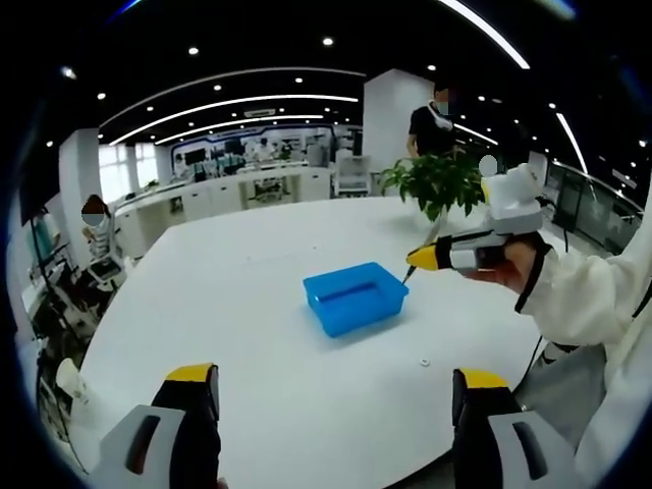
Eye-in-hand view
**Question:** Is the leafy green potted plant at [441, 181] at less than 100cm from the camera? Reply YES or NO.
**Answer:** YES

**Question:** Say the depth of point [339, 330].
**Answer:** 34cm

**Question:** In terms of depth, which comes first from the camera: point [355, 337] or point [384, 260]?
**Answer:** point [355, 337]

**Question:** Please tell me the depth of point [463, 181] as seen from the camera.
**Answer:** 57cm

